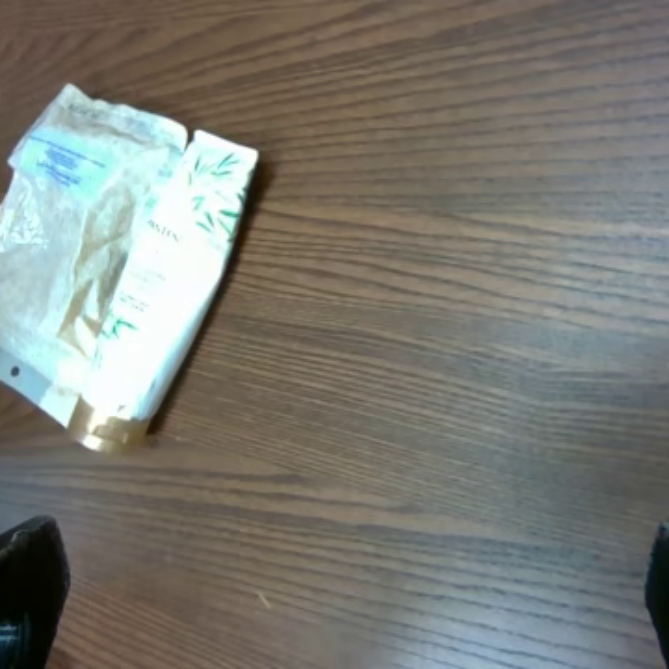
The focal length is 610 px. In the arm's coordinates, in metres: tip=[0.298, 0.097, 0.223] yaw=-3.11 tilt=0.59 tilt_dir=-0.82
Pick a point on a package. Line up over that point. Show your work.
Package: pixel (112, 184)
Where the gripper would land: (539, 403)
Error right in the image ≈ -0.272 m
Error up in the image ≈ 0.134 m
Image right, in the arm's axes = (cos(yaw), sin(yaw)) = (cos(-3.11), sin(-3.11)) = (-1.000, -0.032)
Image up, in the arm's axes = (-sin(yaw), cos(yaw)) = (0.032, -1.000)
Move = error right × image right + error up × image up = -0.272 × (-1.000, -0.032) + 0.134 × (0.032, -1.000) = (0.276, -0.125) m
Target = tip + move = (0.298, 0.097) + (0.276, -0.125) = (0.574, -0.028) m
Distance to move = √(0.276² + (-0.125)²) = 0.303 m
Already lined up (within 0.02 m)? 0.303 ≥ 0.02, so no
